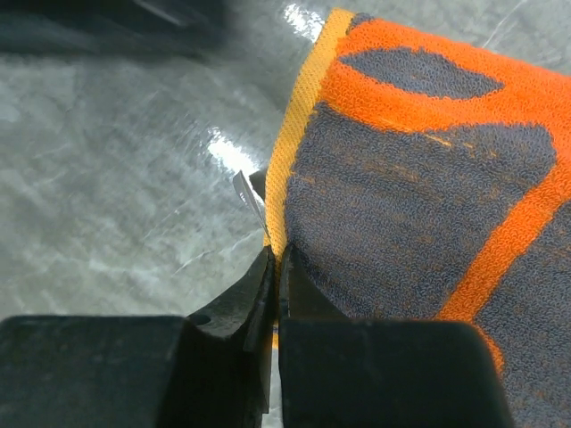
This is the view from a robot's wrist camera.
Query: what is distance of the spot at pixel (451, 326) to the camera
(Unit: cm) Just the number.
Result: 3.3
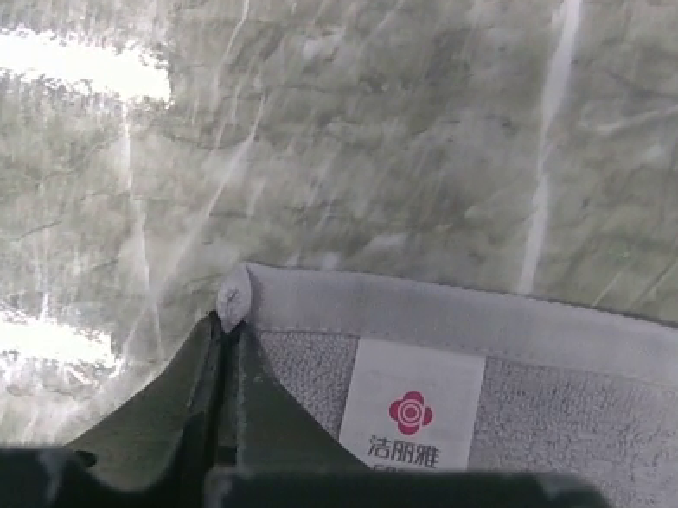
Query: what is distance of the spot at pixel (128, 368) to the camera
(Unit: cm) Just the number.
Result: 15.0
